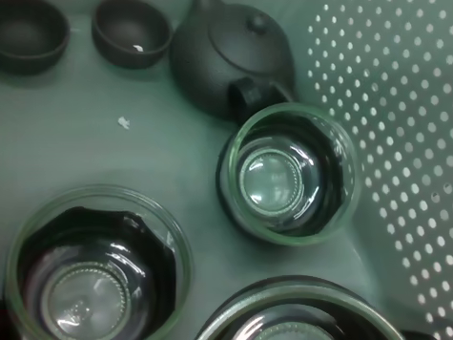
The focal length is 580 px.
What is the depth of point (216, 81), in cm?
32.8
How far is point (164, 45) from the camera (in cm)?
34.9
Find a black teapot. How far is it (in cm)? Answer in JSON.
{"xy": [232, 62], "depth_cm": 33.1}
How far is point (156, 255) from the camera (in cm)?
27.7
